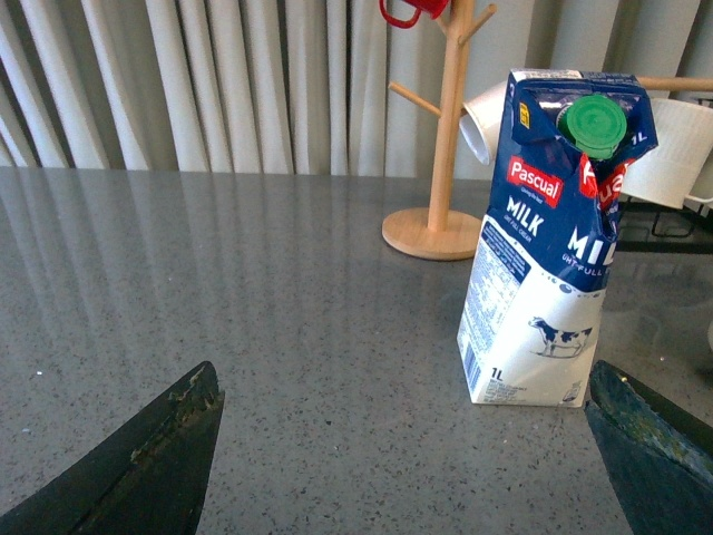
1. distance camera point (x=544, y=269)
~23.7 cm
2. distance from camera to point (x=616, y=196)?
~20.8 cm
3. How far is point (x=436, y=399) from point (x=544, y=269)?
~11.9 cm
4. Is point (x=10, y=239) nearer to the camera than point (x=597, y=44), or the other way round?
point (x=10, y=239)
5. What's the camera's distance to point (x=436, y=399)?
~30.3 cm
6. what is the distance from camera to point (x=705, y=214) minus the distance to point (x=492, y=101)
~12.8 cm
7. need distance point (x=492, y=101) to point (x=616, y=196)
~26.4 cm
